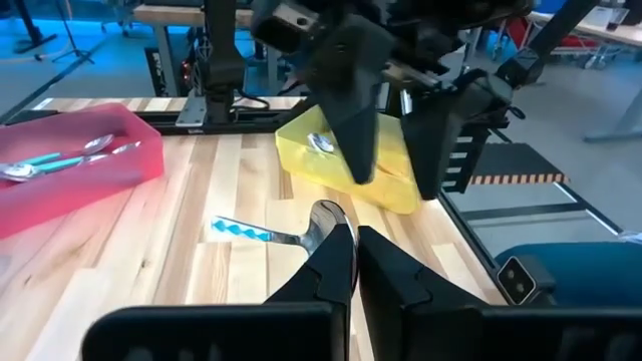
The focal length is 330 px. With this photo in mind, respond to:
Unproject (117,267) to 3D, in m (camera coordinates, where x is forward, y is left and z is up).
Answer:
(0.382, 0.245, -0.099)

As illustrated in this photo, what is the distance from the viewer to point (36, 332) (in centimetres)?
31.5

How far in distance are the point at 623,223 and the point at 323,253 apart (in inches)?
97.92

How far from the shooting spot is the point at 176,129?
2.073 feet

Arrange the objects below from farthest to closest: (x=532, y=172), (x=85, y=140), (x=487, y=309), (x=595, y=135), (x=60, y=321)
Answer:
1. (x=595, y=135)
2. (x=532, y=172)
3. (x=85, y=140)
4. (x=60, y=321)
5. (x=487, y=309)

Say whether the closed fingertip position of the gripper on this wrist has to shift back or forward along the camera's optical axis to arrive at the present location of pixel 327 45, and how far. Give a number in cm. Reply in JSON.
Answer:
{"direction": "forward", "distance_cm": 4.9}

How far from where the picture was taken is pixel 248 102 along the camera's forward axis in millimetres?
748

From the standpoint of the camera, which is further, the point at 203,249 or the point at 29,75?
the point at 29,75

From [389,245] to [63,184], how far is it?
0.494 metres

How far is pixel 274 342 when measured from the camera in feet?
0.118

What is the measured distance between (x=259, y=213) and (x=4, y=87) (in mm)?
3423

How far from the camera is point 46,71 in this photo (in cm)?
298.1

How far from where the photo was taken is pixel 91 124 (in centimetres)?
58.0

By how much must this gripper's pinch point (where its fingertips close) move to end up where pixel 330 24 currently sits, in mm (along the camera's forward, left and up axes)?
(47, 7, 96)

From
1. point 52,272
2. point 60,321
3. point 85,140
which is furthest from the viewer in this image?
point 85,140

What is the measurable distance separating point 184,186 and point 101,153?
176 millimetres

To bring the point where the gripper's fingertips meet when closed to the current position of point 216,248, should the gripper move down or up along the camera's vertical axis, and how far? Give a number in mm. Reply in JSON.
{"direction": "down", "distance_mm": 64}

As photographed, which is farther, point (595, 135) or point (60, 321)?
point (595, 135)

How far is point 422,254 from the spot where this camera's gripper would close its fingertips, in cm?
34.9

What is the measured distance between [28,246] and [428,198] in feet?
1.569

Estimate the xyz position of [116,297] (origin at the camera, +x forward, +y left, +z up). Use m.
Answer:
(0.351, 0.226, -0.124)

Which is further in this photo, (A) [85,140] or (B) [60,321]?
(A) [85,140]

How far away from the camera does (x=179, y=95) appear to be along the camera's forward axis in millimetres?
1975

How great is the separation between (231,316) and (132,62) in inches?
156.40

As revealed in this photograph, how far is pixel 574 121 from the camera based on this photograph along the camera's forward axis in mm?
2948

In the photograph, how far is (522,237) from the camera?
171.3 centimetres

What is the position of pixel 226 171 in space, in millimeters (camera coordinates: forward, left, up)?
(550, 166, 20)
